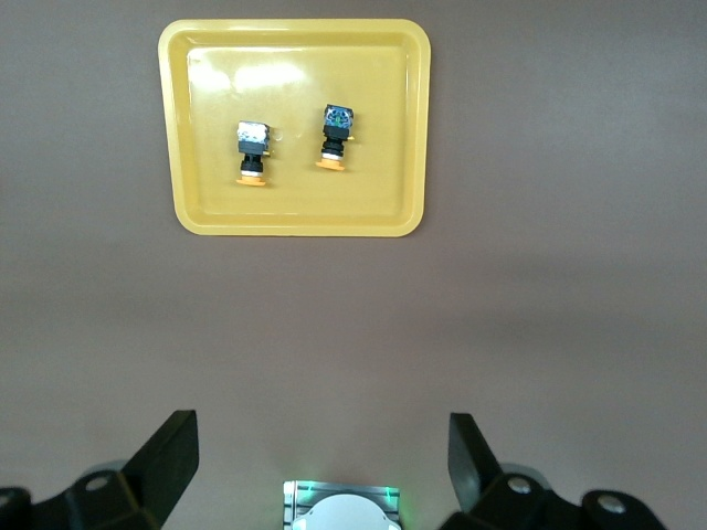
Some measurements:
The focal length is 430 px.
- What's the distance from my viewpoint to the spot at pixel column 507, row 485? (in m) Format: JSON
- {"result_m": 0.106}
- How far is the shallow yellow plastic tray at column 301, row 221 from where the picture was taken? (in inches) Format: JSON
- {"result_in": 23.3}
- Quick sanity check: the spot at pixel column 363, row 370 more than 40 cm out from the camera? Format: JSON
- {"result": true}
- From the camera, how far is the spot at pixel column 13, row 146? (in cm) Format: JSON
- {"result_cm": 58.6}
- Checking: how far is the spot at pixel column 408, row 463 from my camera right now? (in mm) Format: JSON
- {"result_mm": 708}
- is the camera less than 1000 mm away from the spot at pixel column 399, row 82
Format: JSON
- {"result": true}
